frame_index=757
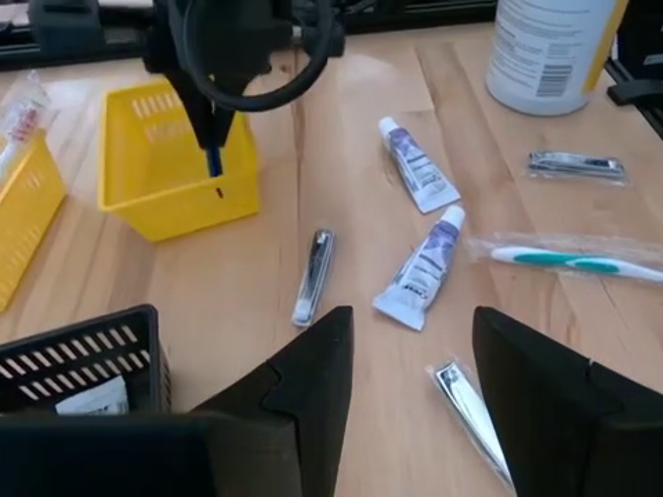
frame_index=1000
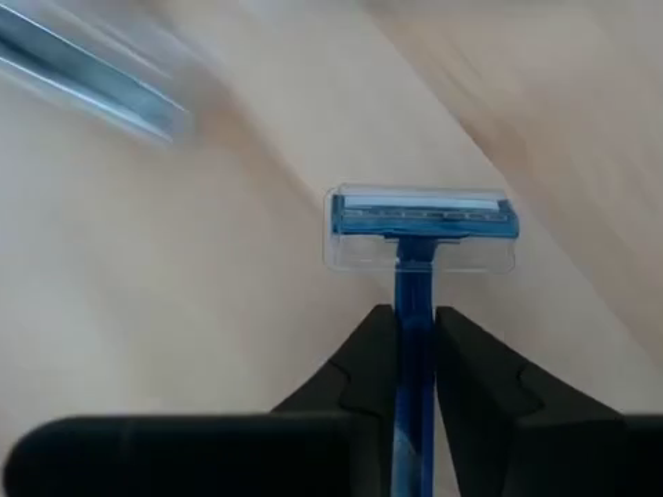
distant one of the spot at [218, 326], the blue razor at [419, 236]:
spot at [218, 326]
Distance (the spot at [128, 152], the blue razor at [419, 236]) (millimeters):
103
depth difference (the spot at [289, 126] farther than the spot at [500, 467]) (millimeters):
76
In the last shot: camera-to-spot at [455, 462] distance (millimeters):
83
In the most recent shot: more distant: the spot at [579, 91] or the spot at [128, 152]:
spot at [128, 152]
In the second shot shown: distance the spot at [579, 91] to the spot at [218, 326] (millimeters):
124
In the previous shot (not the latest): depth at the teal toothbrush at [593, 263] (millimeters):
297
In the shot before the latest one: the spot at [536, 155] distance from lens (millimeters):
371
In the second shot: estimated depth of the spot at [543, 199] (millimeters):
119
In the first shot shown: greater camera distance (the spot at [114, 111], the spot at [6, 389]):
spot at [114, 111]
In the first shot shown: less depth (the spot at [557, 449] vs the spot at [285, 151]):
spot at [557, 449]
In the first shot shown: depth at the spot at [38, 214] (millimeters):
377
